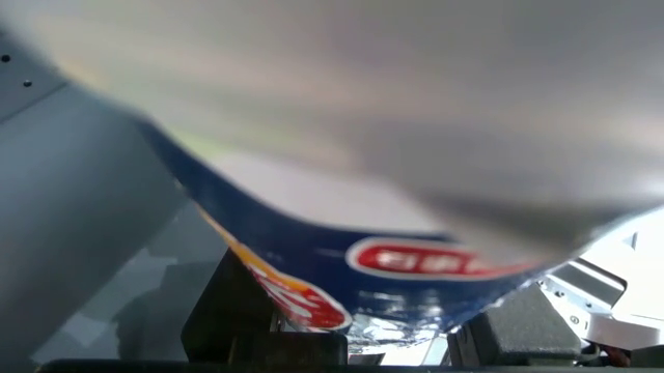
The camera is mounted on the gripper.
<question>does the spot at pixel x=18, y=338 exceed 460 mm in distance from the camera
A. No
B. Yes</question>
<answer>A.</answer>
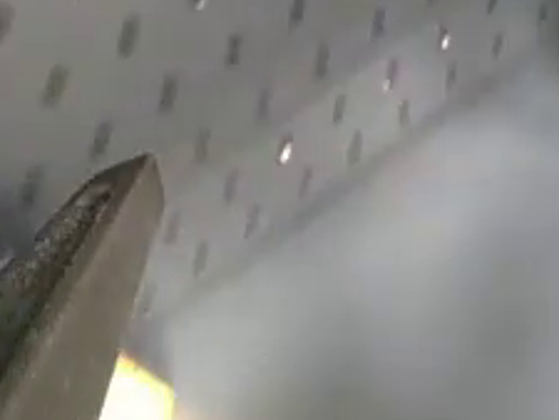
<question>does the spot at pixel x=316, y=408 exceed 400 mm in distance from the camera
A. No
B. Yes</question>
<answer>A.</answer>
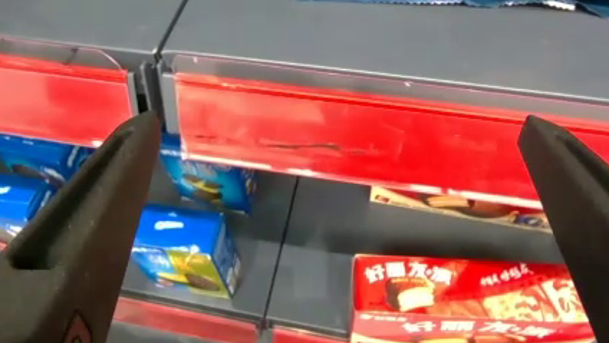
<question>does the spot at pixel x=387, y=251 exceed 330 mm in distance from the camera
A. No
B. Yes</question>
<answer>B.</answer>
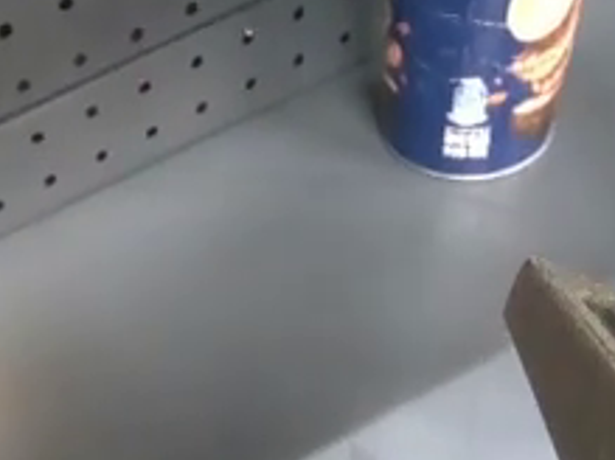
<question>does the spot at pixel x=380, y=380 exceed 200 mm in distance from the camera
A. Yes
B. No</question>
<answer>A.</answer>
